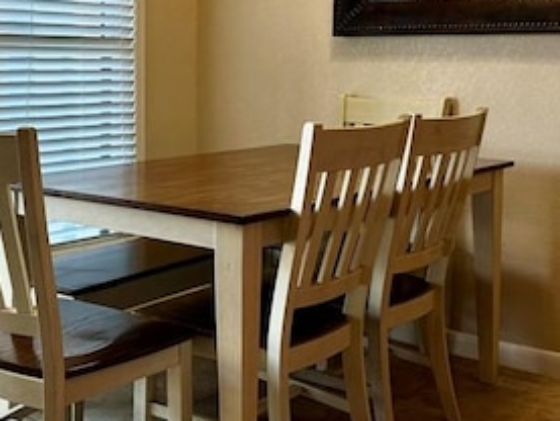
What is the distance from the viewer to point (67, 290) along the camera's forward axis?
2.24 meters

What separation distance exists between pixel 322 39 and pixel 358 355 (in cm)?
163

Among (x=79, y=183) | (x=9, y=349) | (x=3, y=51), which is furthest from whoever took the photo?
(x=3, y=51)

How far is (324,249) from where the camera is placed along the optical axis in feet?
6.91

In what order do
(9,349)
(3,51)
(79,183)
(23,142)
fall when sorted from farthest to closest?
(3,51), (79,183), (9,349), (23,142)

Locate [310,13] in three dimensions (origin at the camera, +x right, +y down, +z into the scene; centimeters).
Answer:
(12, -80, 352)

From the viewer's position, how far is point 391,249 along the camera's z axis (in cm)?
229

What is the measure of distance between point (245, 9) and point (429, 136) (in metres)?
1.69

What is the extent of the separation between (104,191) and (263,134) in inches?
67.2

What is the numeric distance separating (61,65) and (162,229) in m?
1.53

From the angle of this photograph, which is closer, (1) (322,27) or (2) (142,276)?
(2) (142,276)

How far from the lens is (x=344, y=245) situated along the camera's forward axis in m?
2.09

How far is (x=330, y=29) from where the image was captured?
3.48m

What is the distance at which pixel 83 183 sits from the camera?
2221 mm

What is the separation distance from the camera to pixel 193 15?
12.6 ft

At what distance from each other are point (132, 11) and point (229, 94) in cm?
57

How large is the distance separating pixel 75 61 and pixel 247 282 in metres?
1.78

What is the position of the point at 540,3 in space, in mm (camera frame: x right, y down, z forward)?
(857, -691, 2982)

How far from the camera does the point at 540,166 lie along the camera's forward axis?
10.2ft

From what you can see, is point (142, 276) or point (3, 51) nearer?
point (142, 276)

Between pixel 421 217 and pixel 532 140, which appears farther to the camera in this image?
pixel 532 140

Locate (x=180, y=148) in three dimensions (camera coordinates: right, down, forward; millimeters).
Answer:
(-442, -274, 3866)

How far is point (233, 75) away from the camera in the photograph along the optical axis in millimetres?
3774
